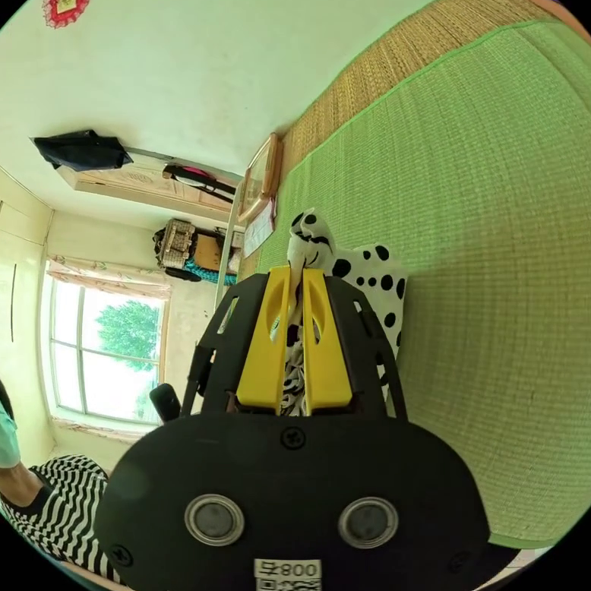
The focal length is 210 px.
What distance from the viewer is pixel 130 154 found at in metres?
0.933

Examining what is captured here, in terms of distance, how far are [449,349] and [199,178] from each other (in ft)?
5.076

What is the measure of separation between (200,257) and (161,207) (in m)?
0.805

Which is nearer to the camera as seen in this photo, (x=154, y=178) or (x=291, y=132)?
(x=291, y=132)

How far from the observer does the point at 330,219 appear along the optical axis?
0.498 meters

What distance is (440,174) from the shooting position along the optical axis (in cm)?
25.1

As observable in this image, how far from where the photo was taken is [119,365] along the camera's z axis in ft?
9.342

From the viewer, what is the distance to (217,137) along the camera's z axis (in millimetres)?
887

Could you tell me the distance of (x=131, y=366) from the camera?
2936 mm

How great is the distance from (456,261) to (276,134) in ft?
3.287

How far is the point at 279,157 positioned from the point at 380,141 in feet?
2.001

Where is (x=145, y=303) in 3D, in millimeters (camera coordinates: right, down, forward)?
(-2384, 176, 2918)

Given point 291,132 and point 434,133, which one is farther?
point 291,132

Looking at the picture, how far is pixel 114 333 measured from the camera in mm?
2761

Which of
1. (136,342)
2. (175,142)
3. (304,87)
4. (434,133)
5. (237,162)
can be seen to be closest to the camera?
(434,133)

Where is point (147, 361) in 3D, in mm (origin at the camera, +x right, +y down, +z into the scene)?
(-2497, 1184, 3053)

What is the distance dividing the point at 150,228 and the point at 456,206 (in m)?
3.531

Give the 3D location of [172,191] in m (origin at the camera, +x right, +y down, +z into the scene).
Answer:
(-1.191, -0.977, 1.694)

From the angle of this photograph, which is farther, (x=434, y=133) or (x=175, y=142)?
(x=175, y=142)

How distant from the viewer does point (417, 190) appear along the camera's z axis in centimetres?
29.1

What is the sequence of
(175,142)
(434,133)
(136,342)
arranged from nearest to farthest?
1. (434,133)
2. (175,142)
3. (136,342)

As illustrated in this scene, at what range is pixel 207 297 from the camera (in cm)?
330.2

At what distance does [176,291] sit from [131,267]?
2.647 feet
